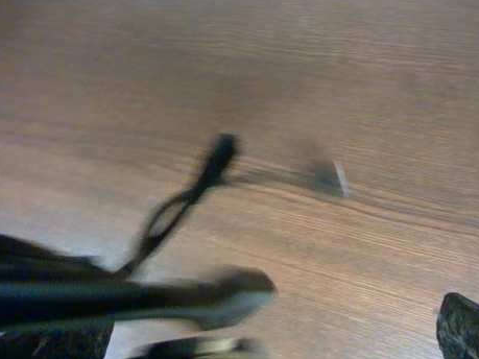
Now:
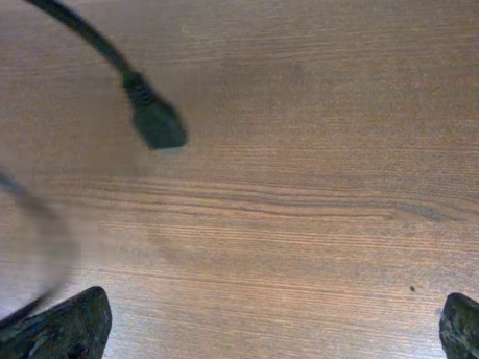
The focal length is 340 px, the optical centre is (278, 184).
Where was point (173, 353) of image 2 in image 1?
[245, 328]
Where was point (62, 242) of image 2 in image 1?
[154, 202]
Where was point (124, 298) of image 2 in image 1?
[207, 267]
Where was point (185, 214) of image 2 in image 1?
[277, 198]
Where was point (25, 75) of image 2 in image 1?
[144, 42]
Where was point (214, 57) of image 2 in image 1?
[329, 54]
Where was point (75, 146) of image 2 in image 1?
[180, 115]
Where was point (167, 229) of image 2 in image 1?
[257, 208]
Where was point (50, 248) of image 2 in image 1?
[142, 206]
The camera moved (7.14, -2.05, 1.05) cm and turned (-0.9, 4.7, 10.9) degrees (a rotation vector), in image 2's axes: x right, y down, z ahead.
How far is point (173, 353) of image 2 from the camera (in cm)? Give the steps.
In image 1: (245, 328)
Lens distortion: small
Corrected for the turn = (245, 328) rotated by (0.9, -4.7, -10.9) degrees = (245, 329)
Shift in x = 245 - 173 = 72 px
Pixels from centre = 245 - 278 = -33 px
Depth = (focal length · move right - pixels from centre · move ahead) / shift = (340 · 7.14 - (-33) · 1.05) / 72 = (2427.6 - (-34.65)) / 72 = 2462.25 / 72 = 34.2 cm
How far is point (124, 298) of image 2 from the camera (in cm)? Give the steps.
In image 1: (207, 267)
Lens distortion: small
Corrected for the turn = (207, 267) rotated by (0.9, -4.7, -10.9) degrees = (195, 278)
Shift in x = 195 - 124 = 71 px
Pixels from centre = 195 - 278 = -83 px
Depth = (focal length · move right - pixels from centre · move ahead) / shift = (340 · 7.14 - (-83) · 1.05) / 71 = (2427.6 - (-87.15)) / 71 = 2514.75 / 71 = 35.4 cm
